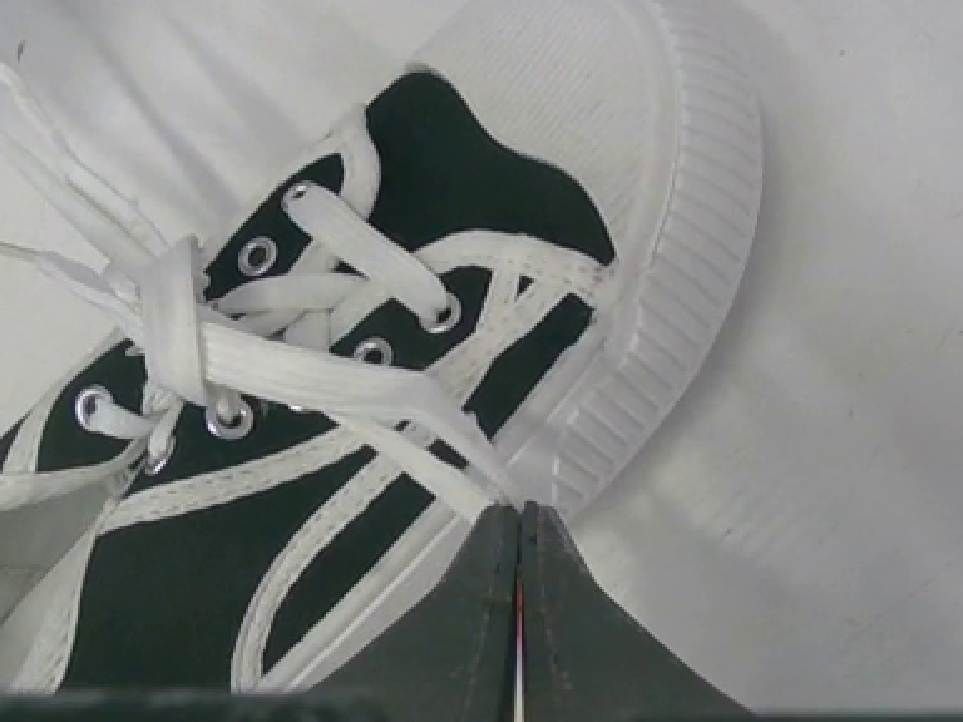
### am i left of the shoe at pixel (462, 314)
no

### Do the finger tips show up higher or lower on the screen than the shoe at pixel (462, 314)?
lower

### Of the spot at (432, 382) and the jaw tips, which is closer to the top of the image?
the spot at (432, 382)

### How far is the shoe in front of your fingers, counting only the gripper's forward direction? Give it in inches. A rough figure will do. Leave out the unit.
2

